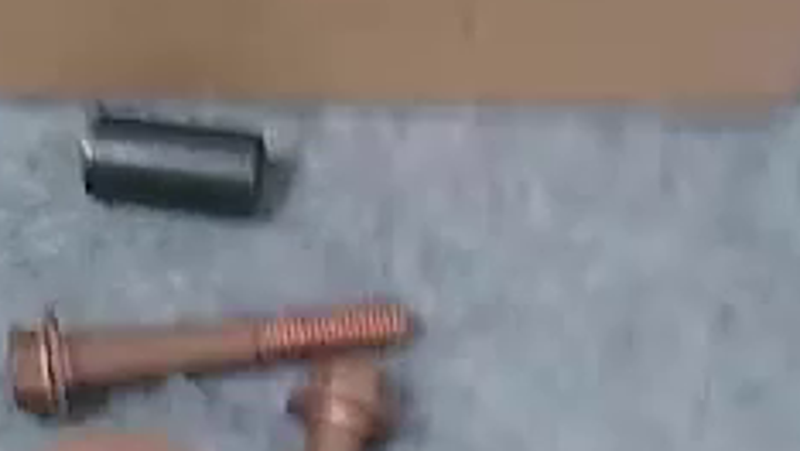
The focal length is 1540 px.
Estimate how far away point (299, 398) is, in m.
0.28
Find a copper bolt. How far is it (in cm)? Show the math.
Position in the image: (56, 360)
Edge pixels: (11, 365), (342, 354)
Span in pixels = √((342 - 11)² + (365 - 354)²) = 331 px
Physical span ≈ 6.2 cm
Depth = focal length · physical span / span in pixels = 1540 · 6.2 / 331 = 28.8 cm
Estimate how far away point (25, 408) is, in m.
0.28
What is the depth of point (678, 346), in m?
0.29
